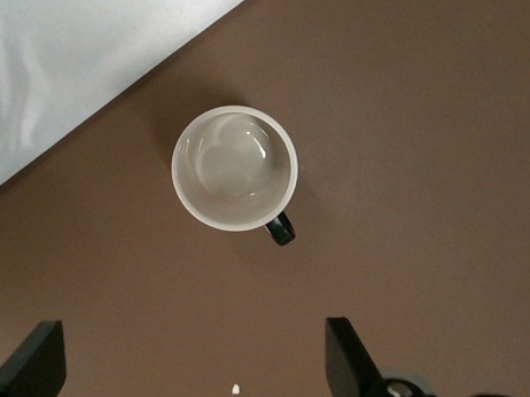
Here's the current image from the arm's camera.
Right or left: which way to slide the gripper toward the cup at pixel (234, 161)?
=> Right, no doubt.
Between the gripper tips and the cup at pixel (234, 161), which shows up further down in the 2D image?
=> In the 2D image, the gripper tips appear further down.
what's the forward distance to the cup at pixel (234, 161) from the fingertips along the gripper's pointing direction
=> Something like 256 mm.
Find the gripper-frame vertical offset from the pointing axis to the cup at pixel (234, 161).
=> It's 33 mm up.
